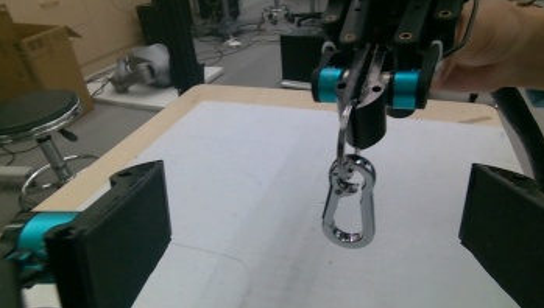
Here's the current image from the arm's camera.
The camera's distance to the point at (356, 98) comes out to 13 cm.
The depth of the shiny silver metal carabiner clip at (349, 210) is 37 cm.
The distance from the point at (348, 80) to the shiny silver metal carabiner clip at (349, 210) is 26 cm.
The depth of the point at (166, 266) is 33 cm.
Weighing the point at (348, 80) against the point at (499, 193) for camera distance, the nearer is the point at (499, 193).
